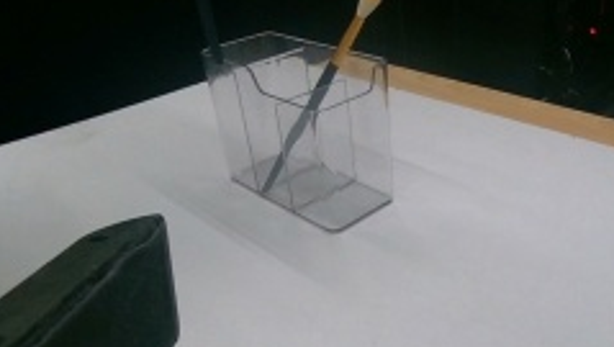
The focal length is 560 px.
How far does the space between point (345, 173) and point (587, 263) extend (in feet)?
0.51

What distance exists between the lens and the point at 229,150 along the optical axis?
1.410 ft

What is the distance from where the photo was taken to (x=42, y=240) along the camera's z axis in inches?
16.01

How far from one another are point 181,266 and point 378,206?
13.3 cm

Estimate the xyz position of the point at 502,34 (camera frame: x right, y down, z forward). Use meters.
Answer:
(0.584, -0.416, 1.620)

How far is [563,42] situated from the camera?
1.82 m

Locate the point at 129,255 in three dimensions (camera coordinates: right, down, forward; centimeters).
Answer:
(-2.4, 1.1, 8.0)

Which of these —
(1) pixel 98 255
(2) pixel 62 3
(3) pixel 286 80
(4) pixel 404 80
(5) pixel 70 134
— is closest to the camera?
(1) pixel 98 255

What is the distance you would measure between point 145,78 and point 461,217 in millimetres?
809

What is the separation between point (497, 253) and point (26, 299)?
0.29 metres

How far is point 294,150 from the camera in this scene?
0.36m

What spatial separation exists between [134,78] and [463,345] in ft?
2.93

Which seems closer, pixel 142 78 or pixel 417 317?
pixel 417 317

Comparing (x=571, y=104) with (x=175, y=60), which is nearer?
(x=175, y=60)

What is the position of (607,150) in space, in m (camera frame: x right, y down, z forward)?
(0.240, -0.019, 0.418)

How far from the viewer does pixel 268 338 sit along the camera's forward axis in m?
0.29

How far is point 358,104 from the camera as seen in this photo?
340 millimetres

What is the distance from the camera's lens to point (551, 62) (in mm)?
1742

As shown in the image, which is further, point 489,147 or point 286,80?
point 489,147

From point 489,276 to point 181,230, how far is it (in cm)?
20.9

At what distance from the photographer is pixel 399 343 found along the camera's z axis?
272mm

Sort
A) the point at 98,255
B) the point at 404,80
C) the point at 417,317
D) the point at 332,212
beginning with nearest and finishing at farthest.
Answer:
the point at 98,255
the point at 417,317
the point at 332,212
the point at 404,80

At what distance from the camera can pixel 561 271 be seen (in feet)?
0.99
